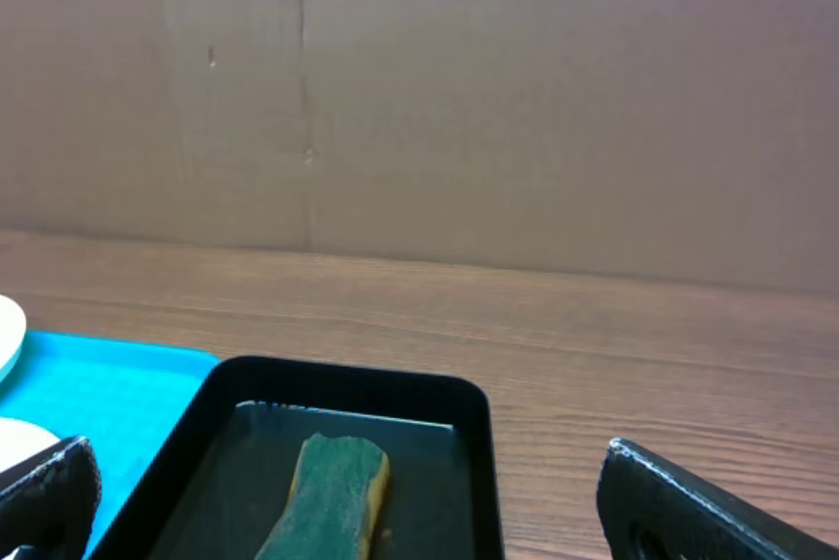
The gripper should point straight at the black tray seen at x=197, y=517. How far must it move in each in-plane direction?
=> 8.5 centimeters left and 17.7 centimeters down.
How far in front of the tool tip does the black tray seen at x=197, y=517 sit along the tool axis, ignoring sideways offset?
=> Around 13.9 centimeters to go.
